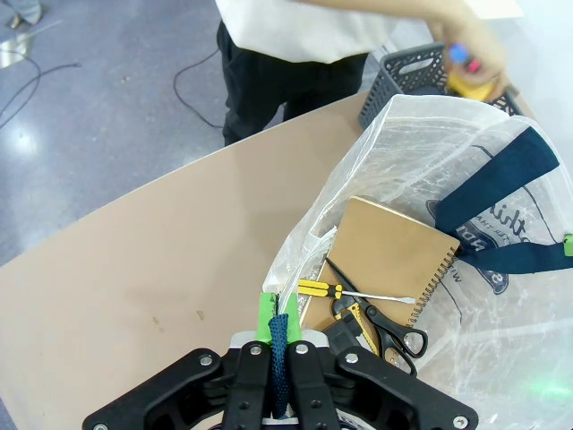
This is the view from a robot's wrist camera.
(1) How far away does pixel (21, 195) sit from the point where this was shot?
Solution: 1221 mm
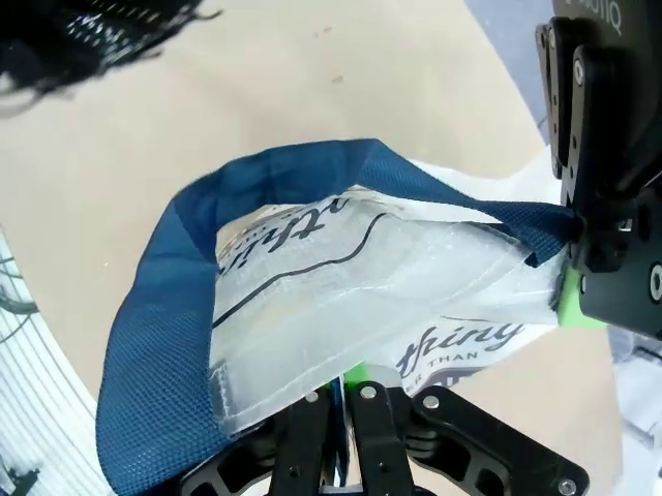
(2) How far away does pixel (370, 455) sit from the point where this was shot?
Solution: 75 mm
